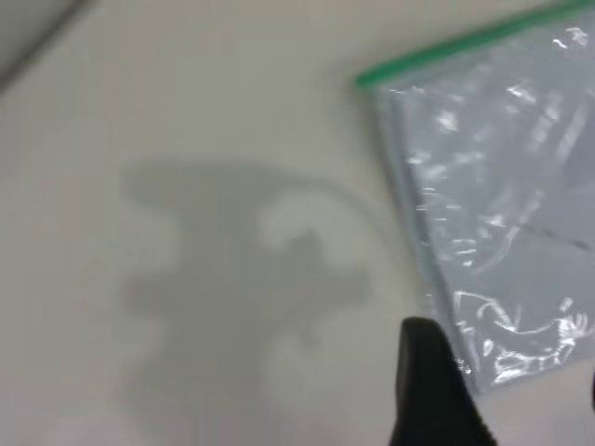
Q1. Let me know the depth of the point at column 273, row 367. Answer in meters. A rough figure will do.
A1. 0.38 meters

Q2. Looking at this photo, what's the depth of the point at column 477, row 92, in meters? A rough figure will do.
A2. 0.39 meters

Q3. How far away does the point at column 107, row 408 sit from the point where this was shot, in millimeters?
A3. 371 millimeters

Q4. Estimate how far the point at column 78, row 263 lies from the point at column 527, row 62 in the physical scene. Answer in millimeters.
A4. 328 millimeters

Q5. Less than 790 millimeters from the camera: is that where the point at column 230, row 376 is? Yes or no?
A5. yes

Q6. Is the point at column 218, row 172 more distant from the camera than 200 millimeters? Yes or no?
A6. yes

